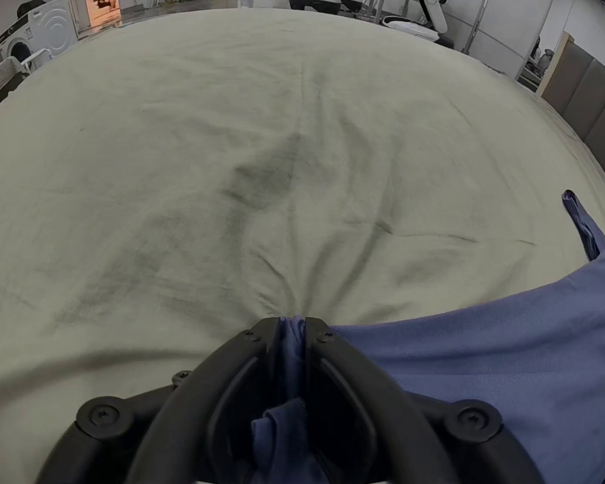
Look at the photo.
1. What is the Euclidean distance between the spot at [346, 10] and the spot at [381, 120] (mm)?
Estimated: 4757 mm.
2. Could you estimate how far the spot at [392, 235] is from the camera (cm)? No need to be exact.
Its depth is about 12 cm.
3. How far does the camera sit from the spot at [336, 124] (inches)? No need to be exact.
About 7 in from the camera.
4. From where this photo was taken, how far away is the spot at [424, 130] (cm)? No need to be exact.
Close to 19 cm.
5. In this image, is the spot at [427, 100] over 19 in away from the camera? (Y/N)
N
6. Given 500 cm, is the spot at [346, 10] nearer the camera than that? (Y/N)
Y
